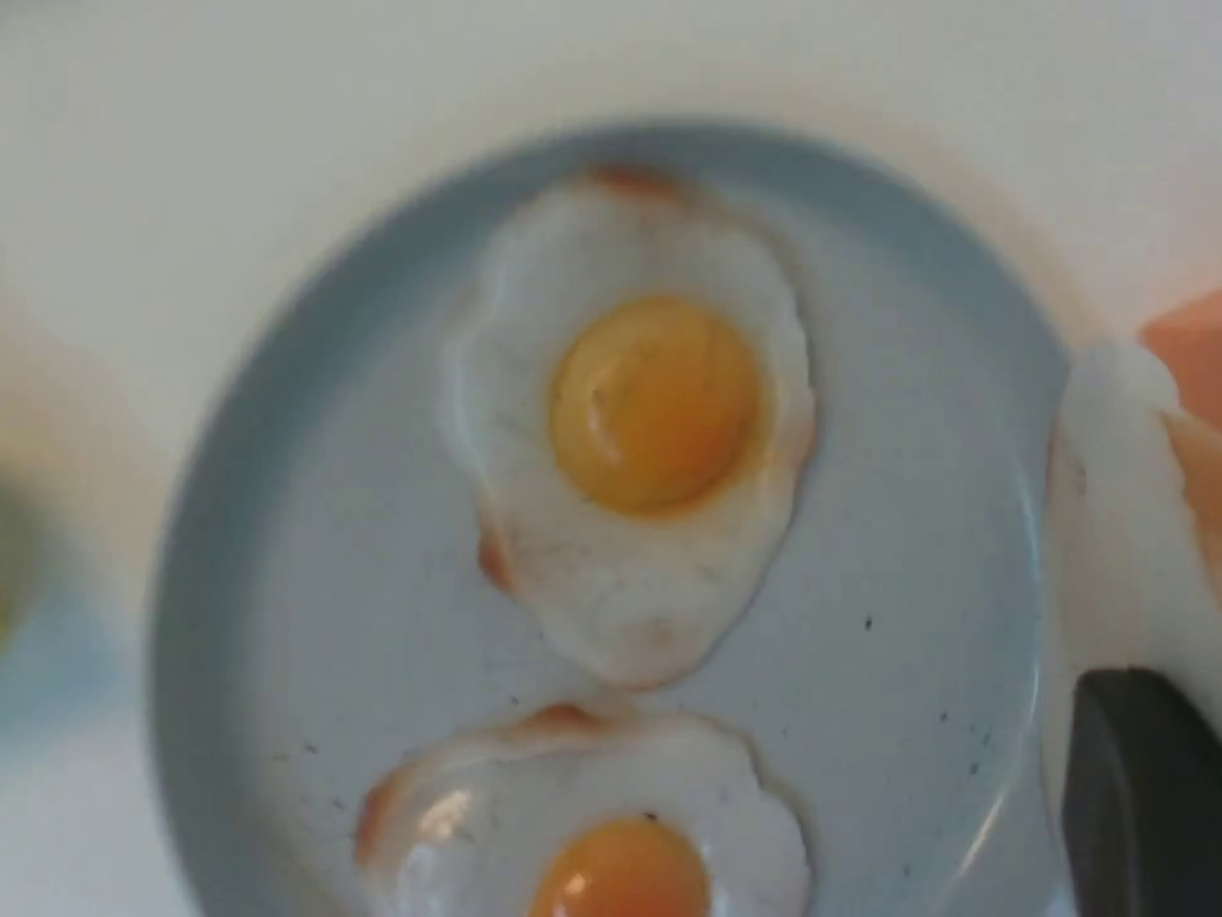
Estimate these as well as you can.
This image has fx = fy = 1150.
Hey, how wide's the fried egg seen at <628, 373>? Answer in millimetres. Leave out the unit.
=> 82
the depth at the plate? Answer in millimetres. Leave out the unit.
=> 232
